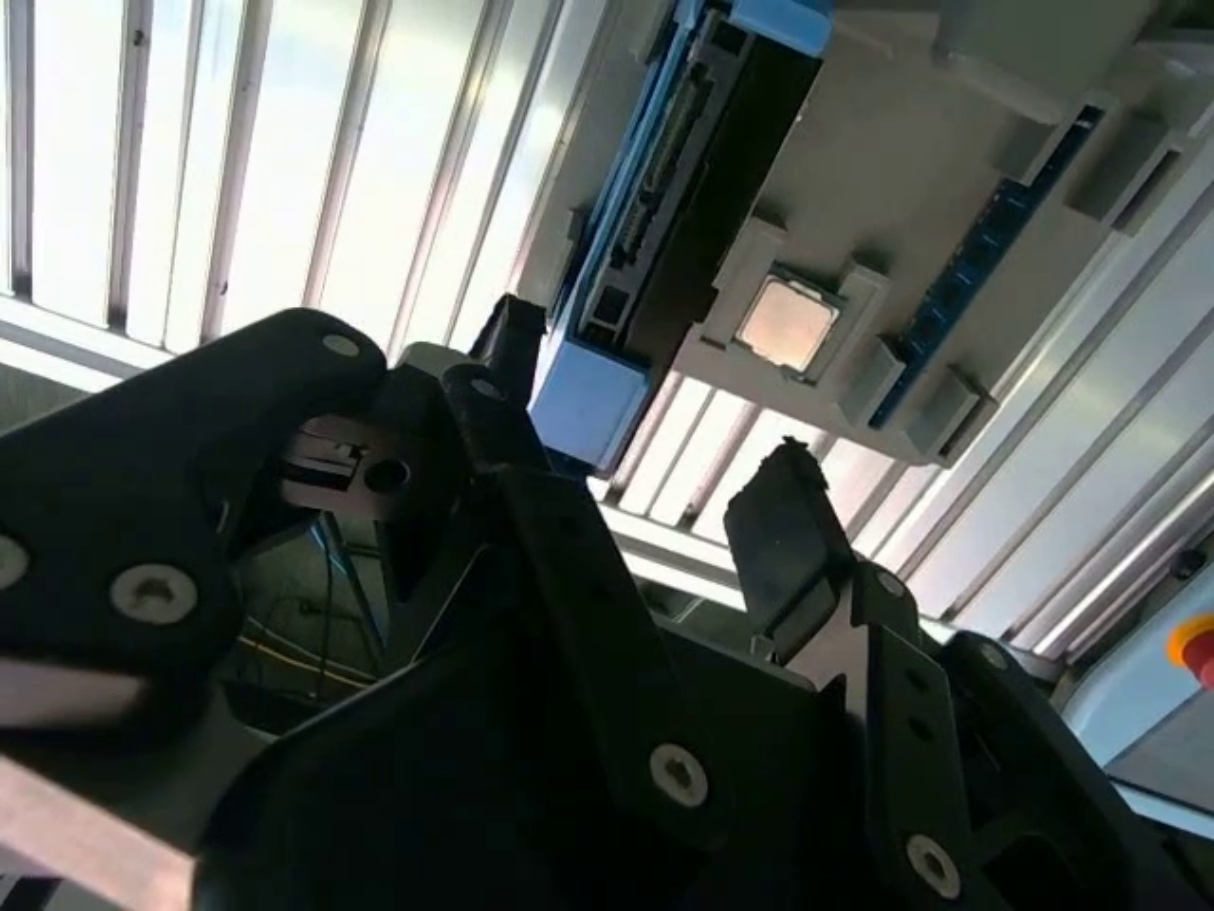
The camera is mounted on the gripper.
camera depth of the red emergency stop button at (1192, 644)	36.2 centimetres
